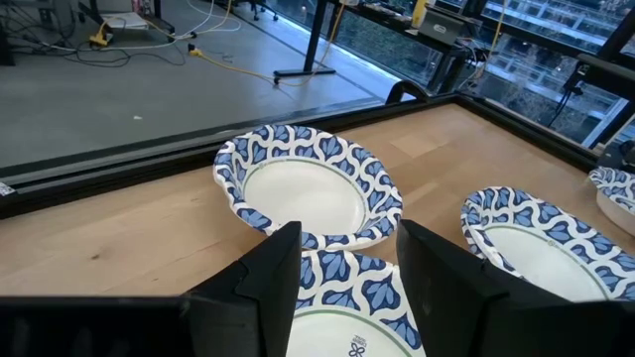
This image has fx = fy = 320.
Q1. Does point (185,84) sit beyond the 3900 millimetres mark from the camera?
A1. No

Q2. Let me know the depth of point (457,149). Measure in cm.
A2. Around 55.3 centimetres.

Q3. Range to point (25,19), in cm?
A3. Its depth is about 243.9 centimetres.

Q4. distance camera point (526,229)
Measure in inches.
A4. That's 13.9 inches.

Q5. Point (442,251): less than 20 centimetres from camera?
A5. Yes

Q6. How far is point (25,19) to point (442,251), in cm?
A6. ~352.0 centimetres

